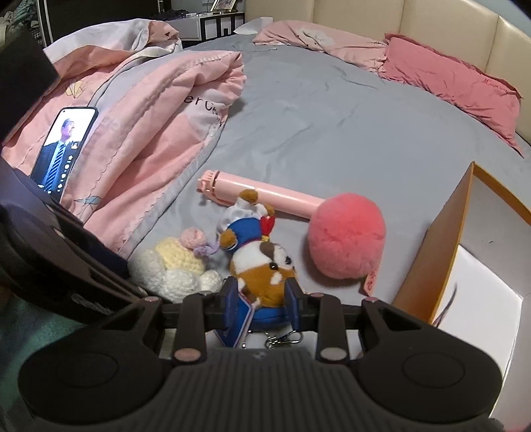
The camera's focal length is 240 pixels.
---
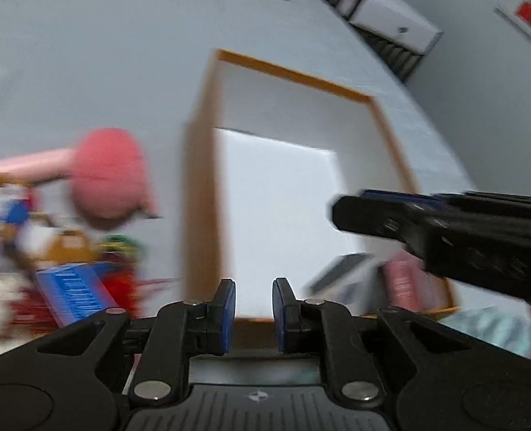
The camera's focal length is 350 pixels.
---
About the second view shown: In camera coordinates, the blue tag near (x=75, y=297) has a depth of 221 mm.
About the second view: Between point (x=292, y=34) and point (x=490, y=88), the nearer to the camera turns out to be point (x=292, y=34).
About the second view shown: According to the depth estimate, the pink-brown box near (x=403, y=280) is 308 mm from the camera.
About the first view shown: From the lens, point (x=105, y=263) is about 166 mm away.
